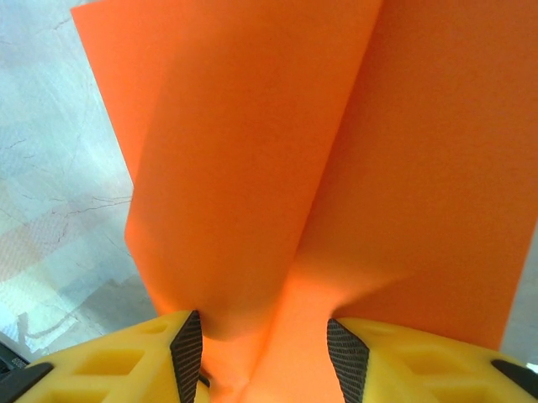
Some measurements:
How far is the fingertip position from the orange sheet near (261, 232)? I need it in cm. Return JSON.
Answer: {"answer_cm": 3.1}
